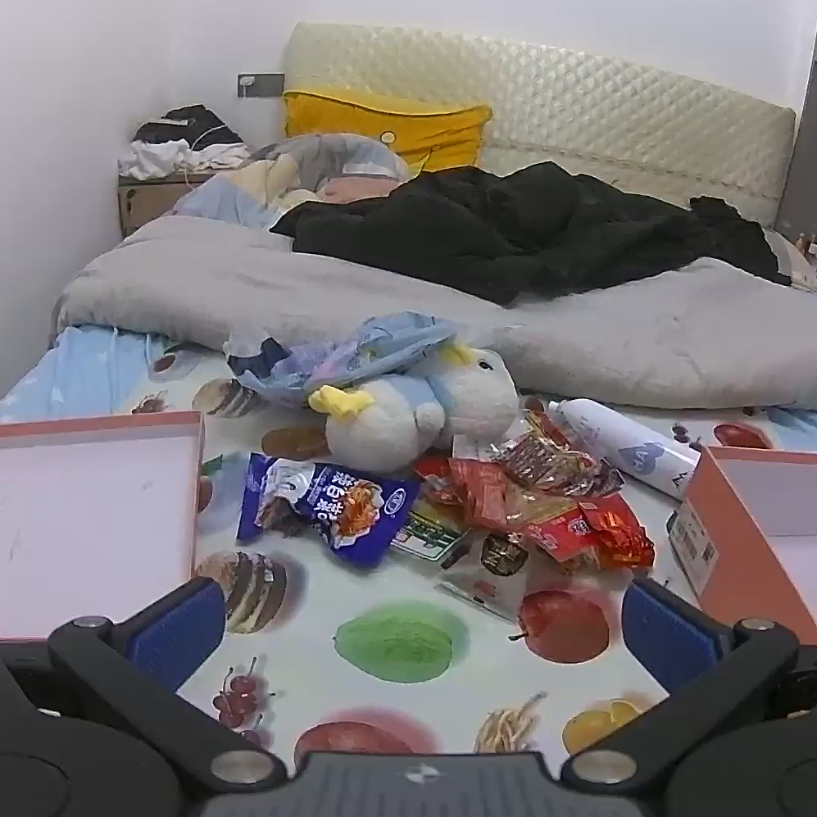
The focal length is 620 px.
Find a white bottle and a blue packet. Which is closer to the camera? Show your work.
White bottle: pixel (632, 448), depth ≈ 67.8 cm
Blue packet: pixel (324, 511), depth ≈ 56.4 cm
Comparison: 56.4 < 67.8
Answer: blue packet
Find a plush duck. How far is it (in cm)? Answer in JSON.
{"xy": [427, 411], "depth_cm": 61.5}
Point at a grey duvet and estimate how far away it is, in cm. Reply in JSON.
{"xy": [509, 313], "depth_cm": 85.3}
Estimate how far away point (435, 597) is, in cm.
52.5
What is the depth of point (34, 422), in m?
0.61
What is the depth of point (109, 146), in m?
1.53
